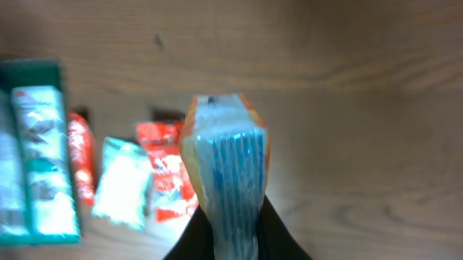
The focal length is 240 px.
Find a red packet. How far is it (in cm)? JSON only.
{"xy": [81, 138], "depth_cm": 37.1}
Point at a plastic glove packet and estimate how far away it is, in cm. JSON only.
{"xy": [123, 190], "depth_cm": 35.9}
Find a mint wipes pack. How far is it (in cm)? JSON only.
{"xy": [39, 220], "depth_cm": 38.7}
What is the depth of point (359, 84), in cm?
35.0
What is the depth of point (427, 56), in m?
0.34
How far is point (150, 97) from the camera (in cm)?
36.6
